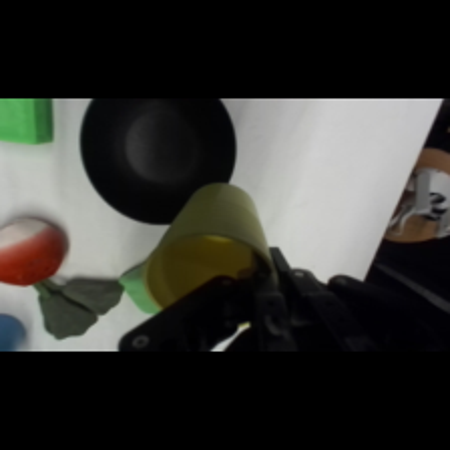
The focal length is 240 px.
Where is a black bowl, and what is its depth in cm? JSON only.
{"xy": [145, 157], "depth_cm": 32.9}
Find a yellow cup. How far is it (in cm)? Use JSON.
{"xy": [219, 232], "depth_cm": 12.0}
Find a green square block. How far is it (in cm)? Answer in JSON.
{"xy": [23, 121], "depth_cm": 24.5}
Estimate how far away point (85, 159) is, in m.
0.26
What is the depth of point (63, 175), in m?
0.31
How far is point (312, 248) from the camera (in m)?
0.47
